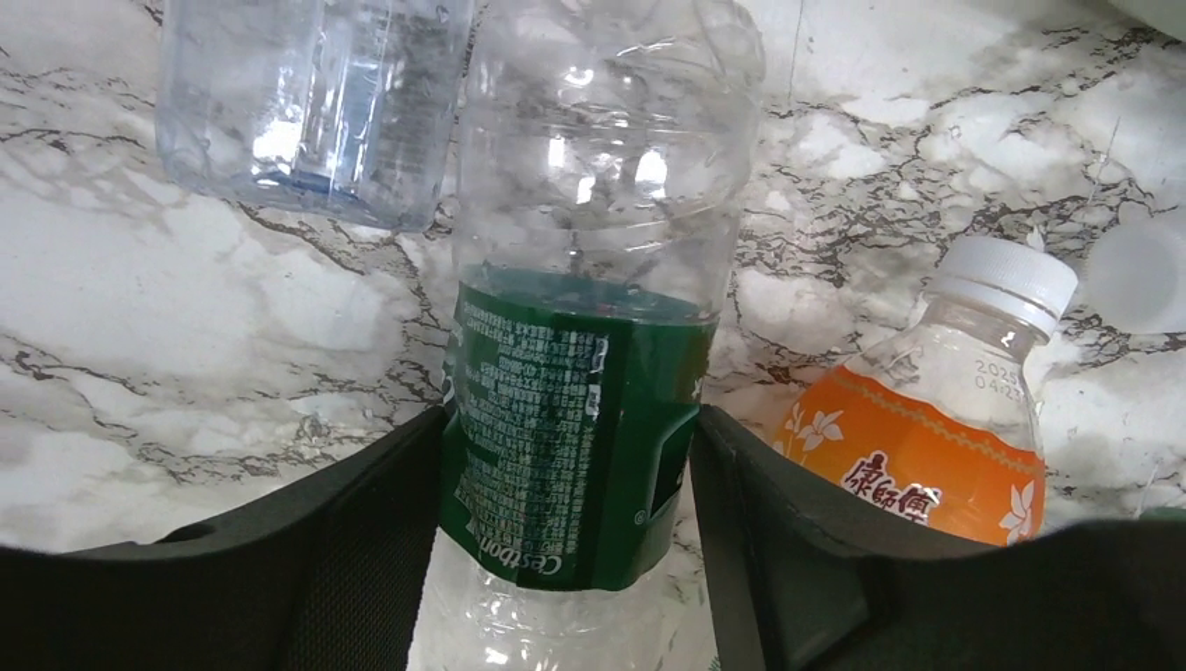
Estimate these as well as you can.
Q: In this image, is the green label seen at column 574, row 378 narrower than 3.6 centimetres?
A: No.
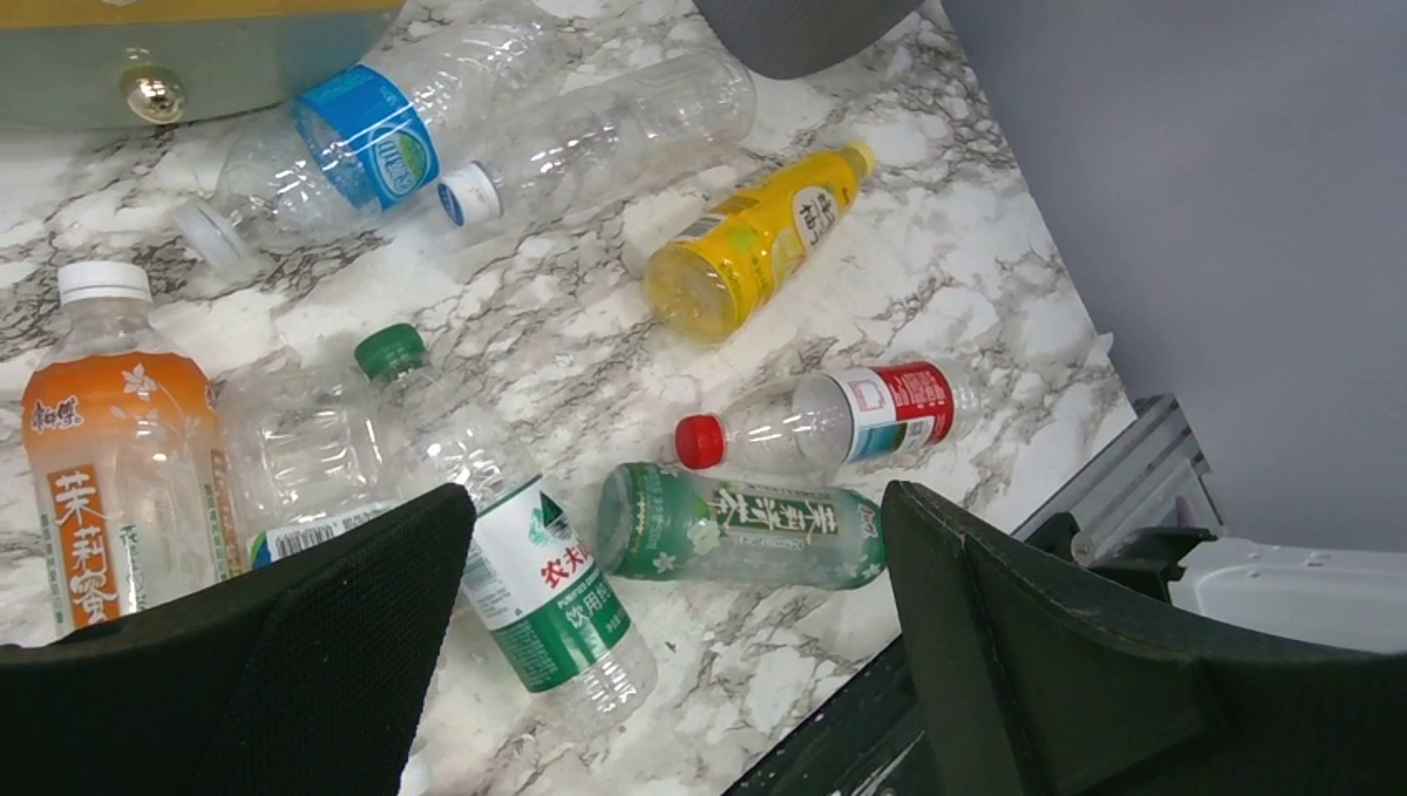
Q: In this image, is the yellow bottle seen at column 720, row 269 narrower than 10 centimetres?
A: Yes.
